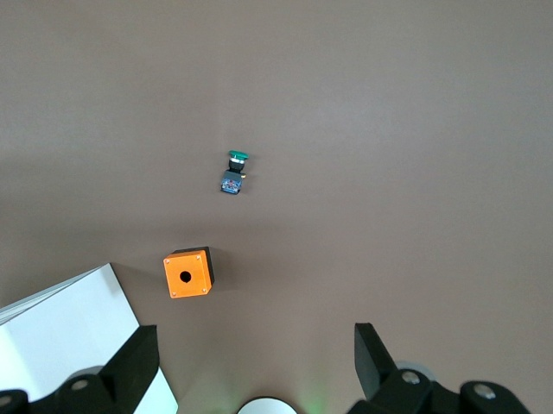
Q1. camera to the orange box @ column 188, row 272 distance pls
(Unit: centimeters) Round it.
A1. around 63 centimeters

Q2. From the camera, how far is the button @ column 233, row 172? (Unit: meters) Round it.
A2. around 0.63 meters

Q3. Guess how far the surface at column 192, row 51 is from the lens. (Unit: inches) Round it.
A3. around 25 inches

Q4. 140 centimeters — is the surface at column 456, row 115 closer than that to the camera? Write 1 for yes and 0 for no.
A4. 1

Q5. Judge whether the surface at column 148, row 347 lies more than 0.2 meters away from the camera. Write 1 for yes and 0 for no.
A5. 0

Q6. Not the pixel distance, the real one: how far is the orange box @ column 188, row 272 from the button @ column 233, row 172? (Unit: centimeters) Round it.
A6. around 21 centimeters

